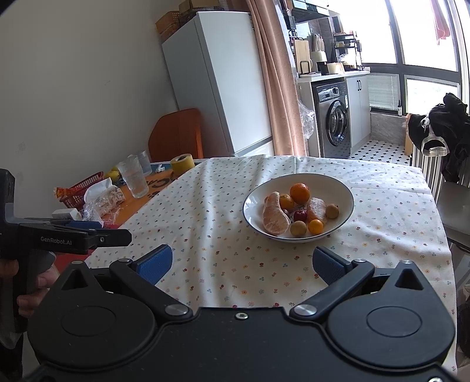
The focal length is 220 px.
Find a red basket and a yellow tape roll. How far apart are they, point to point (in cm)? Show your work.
Red basket: at (75, 200), depth ≈ 68.4 cm
Yellow tape roll: at (181, 163), depth ≈ 72.6 cm
Offset across the image ≈ 46.7 cm
Depth offset = 72.6 - 68.4 = 4.2 cm
Straight-line distance = sqrt(offset across the image^2 + depth offset^2) = sqrt(46.7^2 + 4.2^2) = 46.9 cm
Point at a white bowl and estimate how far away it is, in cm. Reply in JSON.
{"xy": [323, 187], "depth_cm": 43.2}
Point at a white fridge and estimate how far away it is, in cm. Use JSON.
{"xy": [213, 55], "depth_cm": 98.6}
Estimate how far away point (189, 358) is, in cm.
3.9
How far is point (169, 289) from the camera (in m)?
0.323
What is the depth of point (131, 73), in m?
1.201
